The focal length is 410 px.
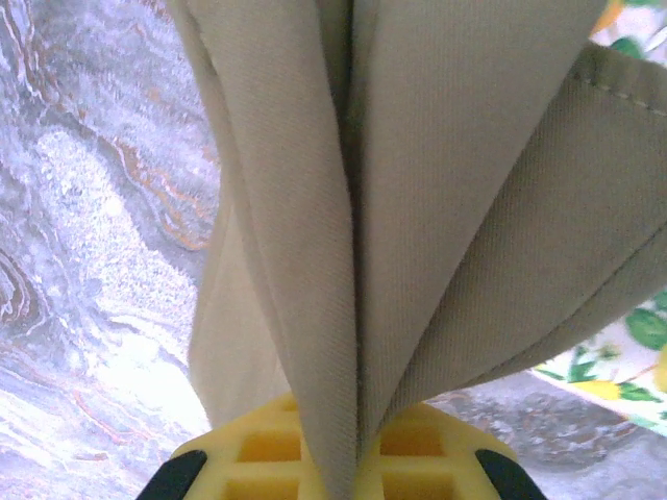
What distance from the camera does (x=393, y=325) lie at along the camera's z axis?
2.56 inches

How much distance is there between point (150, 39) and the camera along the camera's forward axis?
242mm

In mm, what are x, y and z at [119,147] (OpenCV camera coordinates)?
(-135, -65, 253)

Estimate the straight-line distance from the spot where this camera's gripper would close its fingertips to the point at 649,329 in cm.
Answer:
15.7

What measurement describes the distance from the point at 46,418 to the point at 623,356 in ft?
1.156

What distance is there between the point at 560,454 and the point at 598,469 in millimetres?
24

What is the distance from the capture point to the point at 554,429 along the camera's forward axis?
0.245 meters

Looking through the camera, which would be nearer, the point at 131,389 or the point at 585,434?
the point at 585,434

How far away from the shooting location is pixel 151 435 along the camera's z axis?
275 mm

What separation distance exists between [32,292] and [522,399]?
32.5 cm

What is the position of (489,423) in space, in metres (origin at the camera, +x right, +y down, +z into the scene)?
(0.095, 0.107, 0.249)

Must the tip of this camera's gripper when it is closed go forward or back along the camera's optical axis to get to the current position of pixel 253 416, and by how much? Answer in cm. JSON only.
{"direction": "back", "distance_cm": 1.8}

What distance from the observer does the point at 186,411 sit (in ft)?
0.886

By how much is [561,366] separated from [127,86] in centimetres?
28.3

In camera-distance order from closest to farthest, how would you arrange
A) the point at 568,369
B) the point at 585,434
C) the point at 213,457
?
the point at 213,457, the point at 568,369, the point at 585,434

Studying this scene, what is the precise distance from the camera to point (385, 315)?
65 millimetres

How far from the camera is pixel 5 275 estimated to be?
0.893ft

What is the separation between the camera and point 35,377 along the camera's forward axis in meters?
0.279

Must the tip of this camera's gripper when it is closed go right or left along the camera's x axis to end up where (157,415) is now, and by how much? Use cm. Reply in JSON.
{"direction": "left", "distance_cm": 12.1}

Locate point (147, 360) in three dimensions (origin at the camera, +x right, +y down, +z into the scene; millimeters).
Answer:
(-124, 73, 269)

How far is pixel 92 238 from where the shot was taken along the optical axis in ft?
0.860

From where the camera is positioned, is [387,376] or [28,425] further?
[28,425]

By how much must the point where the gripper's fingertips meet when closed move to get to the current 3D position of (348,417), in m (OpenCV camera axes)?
(0.001, -0.010, -0.031)

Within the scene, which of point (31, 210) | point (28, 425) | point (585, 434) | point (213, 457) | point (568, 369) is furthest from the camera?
point (28, 425)

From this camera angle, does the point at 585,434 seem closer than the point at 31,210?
Yes

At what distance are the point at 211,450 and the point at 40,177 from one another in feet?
0.896

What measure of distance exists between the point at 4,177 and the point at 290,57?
0.289 meters
